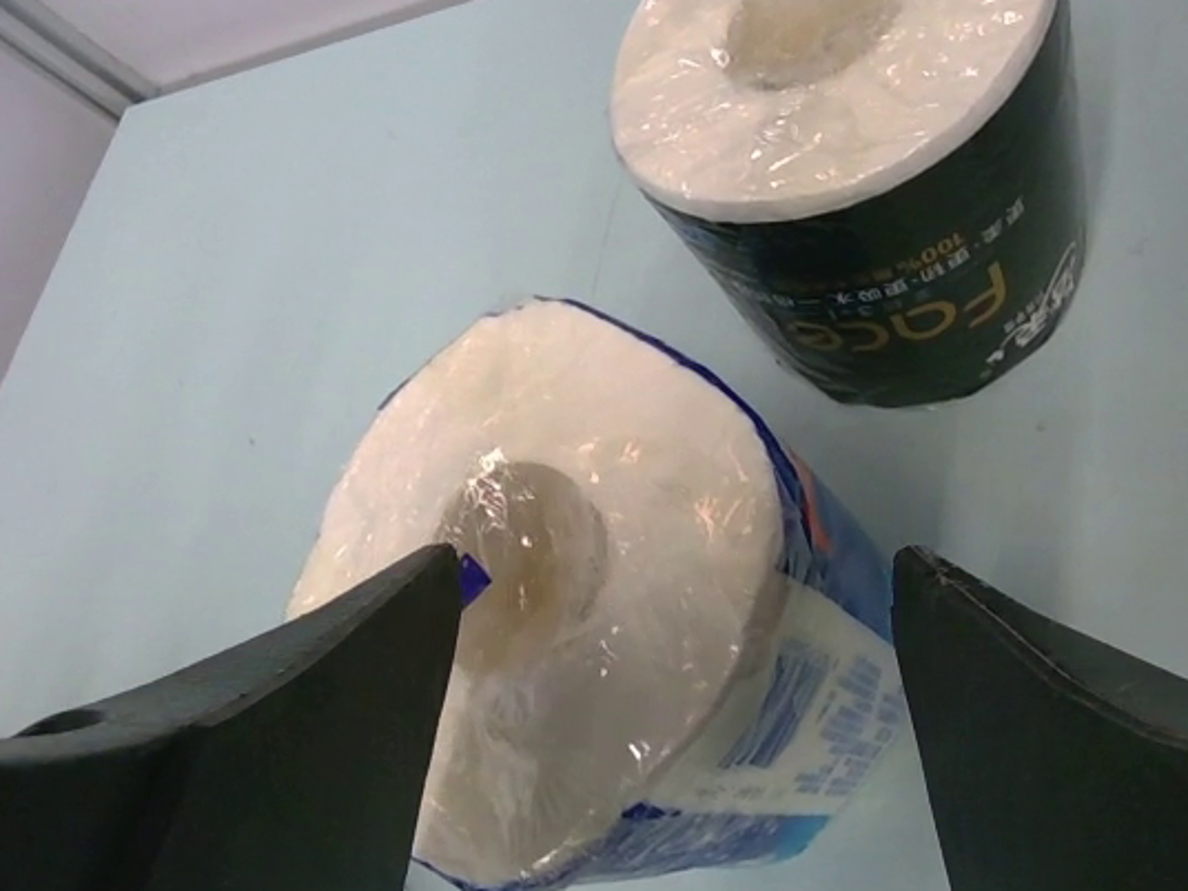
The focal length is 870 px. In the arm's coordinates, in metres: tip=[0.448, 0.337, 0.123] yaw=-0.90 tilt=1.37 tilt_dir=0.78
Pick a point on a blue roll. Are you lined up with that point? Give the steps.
Blue roll: pixel (606, 641)
Spot straight below the gripper: (672, 567)
Error right in the picture ≈ -0.007 m
Error up in the picture ≈ -0.014 m
Picture right, in the arm's axes = (cos(yaw), sin(yaw)) = (cos(-0.90), sin(-0.90)) = (0.622, -0.783)
Picture up, in the arm's axes = (-sin(yaw), cos(yaw)) = (0.783, 0.622)
Move = error right · picture right + error up · picture up = -0.007 · (0.622, -0.783) + (-0.014) · (0.783, 0.622) = (-0.015, -0.003) m
Goal = tip + move = (0.448, 0.337) + (-0.015, -0.003) = (0.433, 0.334) m
Length of the move = √((-0.015)² + (-0.003)²) = 0.015 m
Lined up (within 0.02 m)? 0.015 < 0.02, so yes
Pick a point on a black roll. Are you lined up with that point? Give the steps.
Black roll: pixel (858, 154)
Spot straight below the gripper: (672, 567)
Error right in the picture ≈ 0.041 m
Error up in the picture ≈ 0.079 m
Picture right, in the arm's axes = (cos(yaw), sin(yaw)) = (cos(-0.90), sin(-0.90)) = (0.622, -0.783)
Picture up, in the arm's axes = (-sin(yaw), cos(yaw)) = (0.783, 0.622)
Move = error right · picture right + error up · picture up = 0.041 · (0.622, -0.783) + 0.079 · (0.783, 0.622) = (0.087, 0.017) m
Goal = tip + move = (0.448, 0.337) + (0.087, 0.017) = (0.535, 0.354) m
Length of the move = √(0.087² + 0.017²) = 0.089 m
Lined up (within 0.02 m)? 0.089 ≥ 0.02, so no
